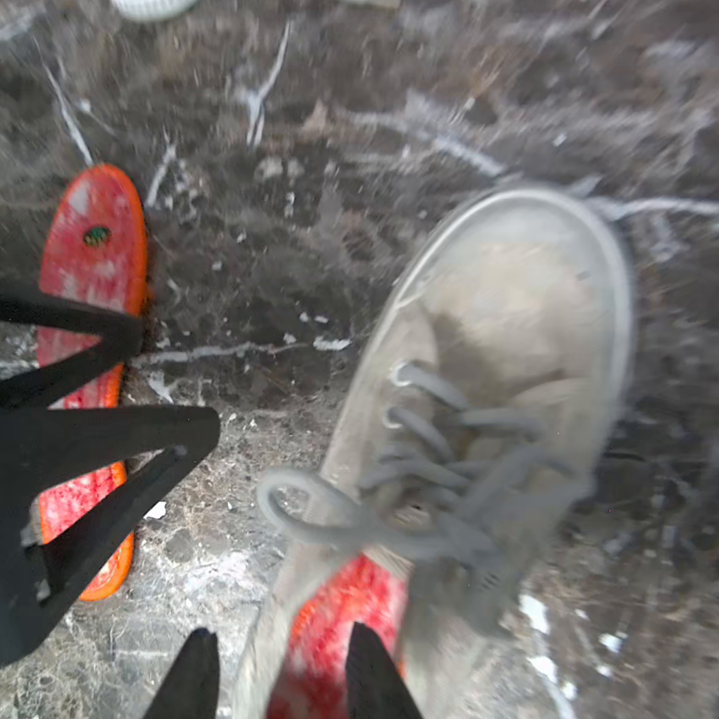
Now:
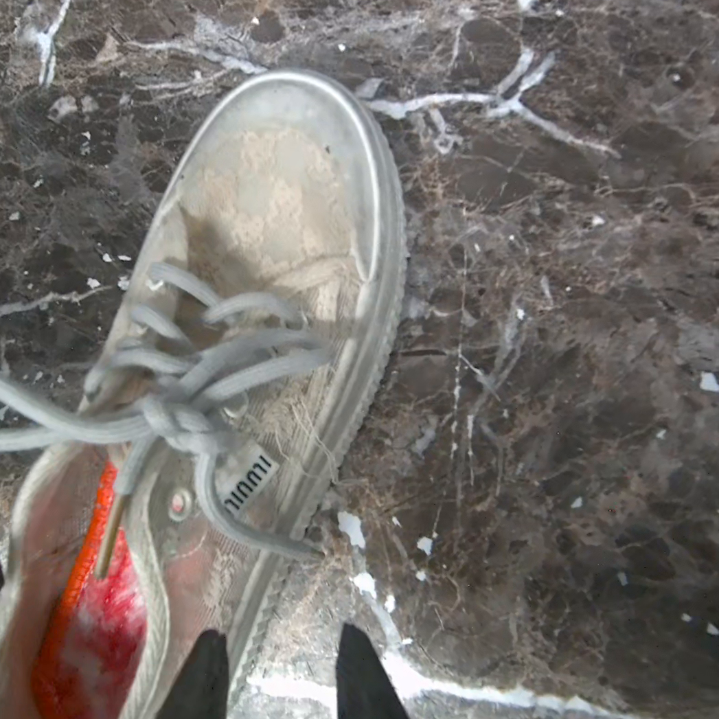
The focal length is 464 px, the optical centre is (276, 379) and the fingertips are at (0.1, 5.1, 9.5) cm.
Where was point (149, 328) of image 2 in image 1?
[411, 431]
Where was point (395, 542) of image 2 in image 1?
[579, 633]
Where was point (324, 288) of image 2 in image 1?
[566, 405]
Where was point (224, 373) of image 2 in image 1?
[499, 496]
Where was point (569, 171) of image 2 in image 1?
out of view
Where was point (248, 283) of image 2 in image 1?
[478, 383]
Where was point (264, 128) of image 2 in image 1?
[514, 244]
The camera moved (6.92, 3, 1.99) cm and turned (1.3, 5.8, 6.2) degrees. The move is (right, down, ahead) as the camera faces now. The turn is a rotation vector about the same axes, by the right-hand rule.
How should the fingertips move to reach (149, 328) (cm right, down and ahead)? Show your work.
In image 1: (411, 431)
Lens distortion: small
Without the rotation = (411, 431) rotated by (-1.3, -5.8, -6.2) degrees = (367, 428)
Parallax in x = 367 - 149 = 218 px
Pixels from centre = 367 - 276 = 91 px
Depth = (focal length * move right - pixels from centre * move ahead) / parallax = (464 * 6.92 - 91 * 1.99) / 218 = (3210.88 - 181.09) / 218 = 3029.79 / 218 = 13.9 cm
Right of the camera = (x - centre x) * depth / focal length = (149 - 276) * 13.9 / 464 = -3.8 cm
Down from the camera = (y - centre y) * depth / focal length = (328 - 379) * 13.9 / 464 = -1.5 cm
Offset = (right, down, depth) - fingertips = (-3.8, -1.5, 13.9) - (0.1, 5.1, 9.5) = (-3.9, -6.6, 4.4) cm
Would the fingertips close on that exact spot? no
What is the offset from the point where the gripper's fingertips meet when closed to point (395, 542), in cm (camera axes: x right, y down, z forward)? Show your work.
In image 1: (579, 633)
Lens distortion: small
Without the rotation = (579, 633) rotated by (-1.3, -5.8, -6.2) degrees = (543, 601)
Parallax in x = 543 - 395 = 148 px
Pixels from centre = 543 - 276 = 267 px
Depth = (focal length * move right - pixels from centre * move ahead) / parallax = (464 * 6.92 - 267 * 1.99) / 148 = (3210.88 - 531.33) / 148 = 2679.55 / 148 = 18.1 cm
Right of the camera: about 4.7 cm
Down from the camera: about 5.9 cm
Offset = (right, down, depth) - fingertips = (4.7, 5.9, 18.1) - (0.1, 5.1, 9.5) = (4.6, 0.8, 8.6) cm
Would the fingertips close on that exact spot? no
